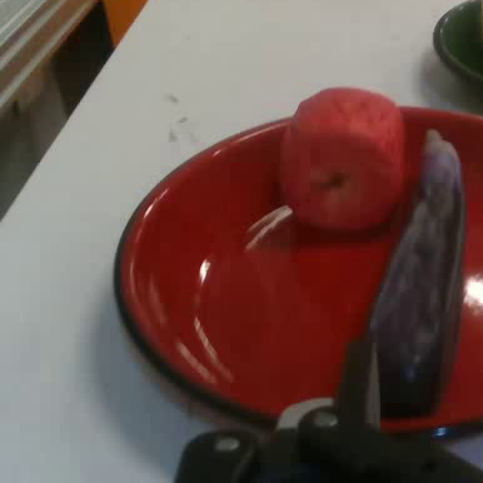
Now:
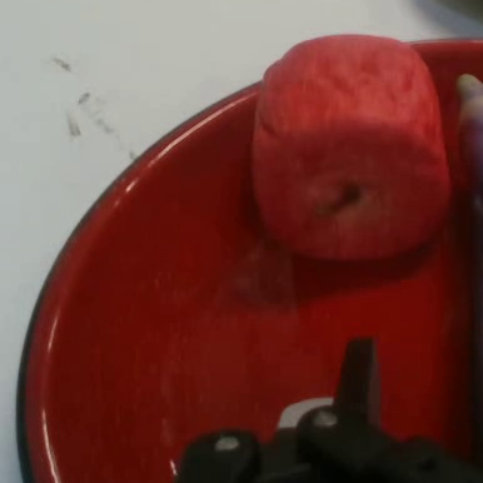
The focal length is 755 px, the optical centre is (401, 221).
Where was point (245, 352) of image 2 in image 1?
[254, 267]
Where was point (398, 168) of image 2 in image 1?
[367, 166]
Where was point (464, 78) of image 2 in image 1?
[430, 131]
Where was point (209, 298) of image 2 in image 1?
[239, 236]
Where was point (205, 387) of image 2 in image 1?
[226, 280]
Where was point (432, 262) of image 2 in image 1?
[385, 238]
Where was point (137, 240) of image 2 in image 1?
[202, 191]
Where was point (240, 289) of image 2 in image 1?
[259, 235]
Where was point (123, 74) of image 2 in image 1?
[212, 110]
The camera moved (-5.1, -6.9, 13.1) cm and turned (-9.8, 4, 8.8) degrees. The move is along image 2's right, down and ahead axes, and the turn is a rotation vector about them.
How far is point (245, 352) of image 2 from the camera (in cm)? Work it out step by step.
Same point in image 1: (254, 267)
Lens distortion: small
With the camera's turn undone = (254, 267) rotated by (9.8, -4, -8.8) degrees = (197, 164)
Parallax in y = 164 − 352 = -188 px
Pixels from centre = 164 − 221 = -57 px
Depth = (focal length × move down − pixels from centre × move ahead) / parallax = (755 × (-6.9) − (-57) × 13.1) / (-188) = (-5209.5 − (-746.7)) / (-188) = -4462.8 / (-188) = 23.7 cm
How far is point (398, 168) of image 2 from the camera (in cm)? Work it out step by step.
Same point in image 1: (367, 166)
Lens distortion: small
With the camera's turn undone = (367, 166) rotated by (9.8, -4, -8.8) degrees = (294, 43)
Parallax in y = 43 − 168 = -125 px
Pixels from centre = 43 − 221 = -178 px
Depth = (focal length × move down − pixels from centre × move ahead) / parallax = (755 × (-6.9) − (-178) × 13.1) / (-125) = (-5209.5 − (-2331.8)) / (-125) = -2877.7 / (-125) = 23.0 cm
